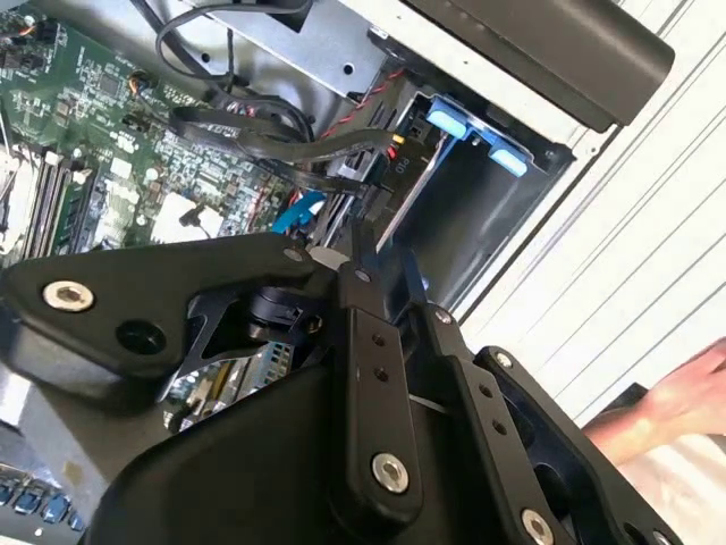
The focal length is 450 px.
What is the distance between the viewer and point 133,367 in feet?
0.21

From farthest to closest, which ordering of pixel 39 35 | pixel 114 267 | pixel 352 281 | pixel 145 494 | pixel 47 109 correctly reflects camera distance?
pixel 47 109
pixel 39 35
pixel 352 281
pixel 114 267
pixel 145 494

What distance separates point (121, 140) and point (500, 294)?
0.33 metres

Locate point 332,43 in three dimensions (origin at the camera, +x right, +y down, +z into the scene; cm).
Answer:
(-1.4, -11.1, 21.9)

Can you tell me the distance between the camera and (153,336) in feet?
0.24

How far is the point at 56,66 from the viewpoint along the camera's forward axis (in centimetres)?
30.2

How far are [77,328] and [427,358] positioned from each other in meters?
0.07

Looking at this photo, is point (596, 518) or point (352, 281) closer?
point (596, 518)

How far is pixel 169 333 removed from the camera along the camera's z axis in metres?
0.07

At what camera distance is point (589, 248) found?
1.237ft

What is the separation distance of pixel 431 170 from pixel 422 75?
4.8cm

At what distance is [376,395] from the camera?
0.08 m

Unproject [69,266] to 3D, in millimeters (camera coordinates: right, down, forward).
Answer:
(-48, -1, 74)

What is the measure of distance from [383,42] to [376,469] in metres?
0.17

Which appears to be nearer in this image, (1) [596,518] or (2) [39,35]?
(1) [596,518]

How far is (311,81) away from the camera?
1.014 ft

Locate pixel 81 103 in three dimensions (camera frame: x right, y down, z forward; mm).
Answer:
(-197, -117, 312)

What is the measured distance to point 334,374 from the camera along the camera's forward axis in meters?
0.09

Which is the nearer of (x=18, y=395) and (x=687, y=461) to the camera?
(x=18, y=395)

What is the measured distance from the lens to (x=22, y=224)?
352mm

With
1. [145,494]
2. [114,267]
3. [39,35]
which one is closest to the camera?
[145,494]

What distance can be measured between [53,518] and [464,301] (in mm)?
355

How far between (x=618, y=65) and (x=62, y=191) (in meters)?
0.35
